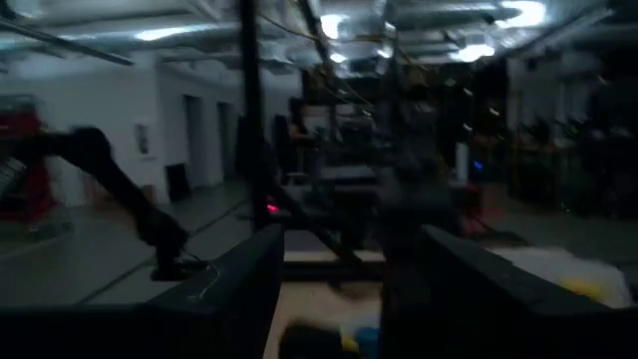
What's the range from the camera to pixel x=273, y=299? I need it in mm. The depth is 92 millimetres.
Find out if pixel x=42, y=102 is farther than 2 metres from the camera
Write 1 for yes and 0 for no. 1
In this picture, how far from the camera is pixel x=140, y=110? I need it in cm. I'd say 501.0 centimetres.
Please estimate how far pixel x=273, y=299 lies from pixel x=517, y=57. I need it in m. Somewhere around 5.774 metres.
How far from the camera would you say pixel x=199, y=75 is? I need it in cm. Estimated at 568.9 centimetres.
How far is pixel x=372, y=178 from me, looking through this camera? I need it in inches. Its depth is about 45.0 inches.
